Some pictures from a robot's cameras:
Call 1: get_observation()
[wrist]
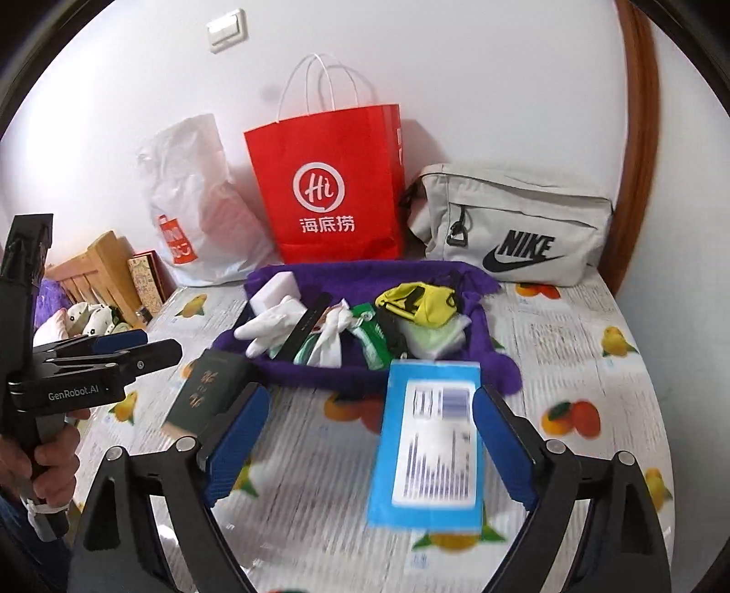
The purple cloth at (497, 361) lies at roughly 29.0 cm from the camera.
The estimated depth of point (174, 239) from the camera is 40.5 cm.
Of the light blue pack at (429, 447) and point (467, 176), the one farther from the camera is point (467, 176).
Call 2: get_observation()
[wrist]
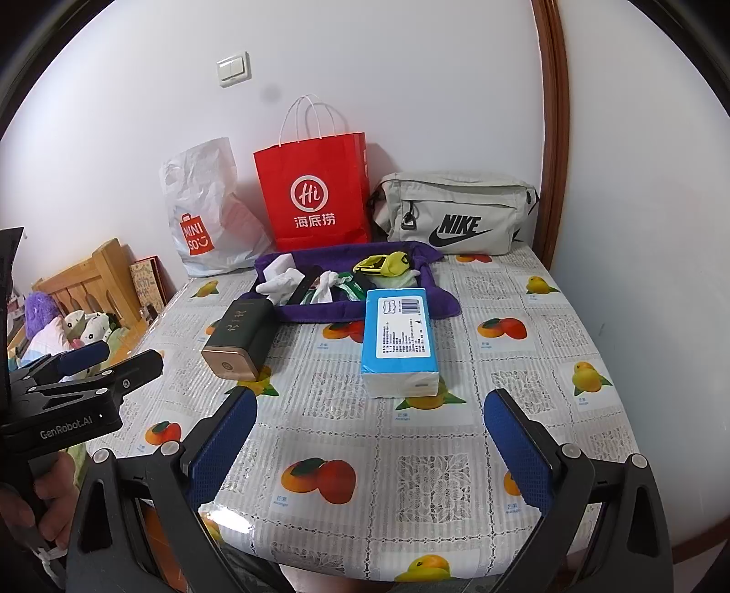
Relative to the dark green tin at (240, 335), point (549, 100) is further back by 8.2 cm.
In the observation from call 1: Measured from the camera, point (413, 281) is 44.0 cm away.
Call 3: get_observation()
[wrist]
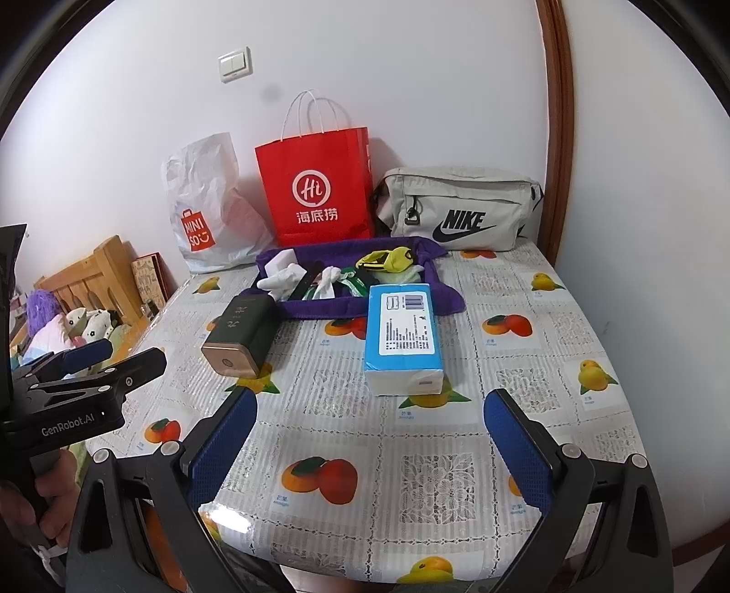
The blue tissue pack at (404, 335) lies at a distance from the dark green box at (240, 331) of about 22.4 cm.
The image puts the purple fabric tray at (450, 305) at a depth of 44.5 cm.
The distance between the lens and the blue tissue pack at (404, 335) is 33.5 cm.
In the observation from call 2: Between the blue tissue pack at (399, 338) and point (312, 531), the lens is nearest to point (312, 531).
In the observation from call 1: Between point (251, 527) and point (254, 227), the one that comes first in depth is point (251, 527).
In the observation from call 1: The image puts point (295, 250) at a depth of 49.6 cm.
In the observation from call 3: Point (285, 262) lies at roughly 52.3 cm from the camera.
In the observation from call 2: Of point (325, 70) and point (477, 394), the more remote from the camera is point (325, 70).
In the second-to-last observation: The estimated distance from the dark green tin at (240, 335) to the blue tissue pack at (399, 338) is 22.2 cm.
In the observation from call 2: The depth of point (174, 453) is 6.2 cm.
